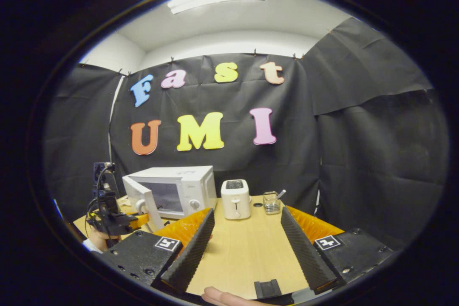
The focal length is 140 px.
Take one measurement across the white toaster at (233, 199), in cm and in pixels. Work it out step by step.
Physical span ≈ 12.6 cm
Opposite edges: (222, 201), (250, 197)
Span in the image = √((250 − 222)² + (201 − 197)²) = 28 px
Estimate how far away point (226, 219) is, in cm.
58.0
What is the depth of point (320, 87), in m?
0.796
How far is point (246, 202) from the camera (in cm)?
58.0
